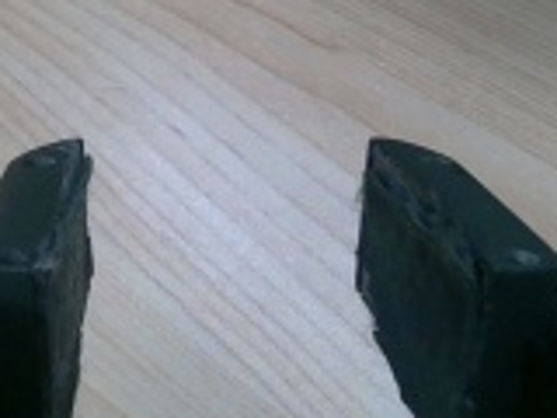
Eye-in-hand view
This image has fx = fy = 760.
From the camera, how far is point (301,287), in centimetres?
18.4 centimetres
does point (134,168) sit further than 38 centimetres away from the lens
No
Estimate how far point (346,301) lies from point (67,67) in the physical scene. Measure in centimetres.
11.0 centimetres
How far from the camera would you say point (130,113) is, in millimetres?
212 millimetres
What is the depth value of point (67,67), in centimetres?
22.2 centimetres
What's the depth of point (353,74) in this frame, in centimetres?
21.1 centimetres
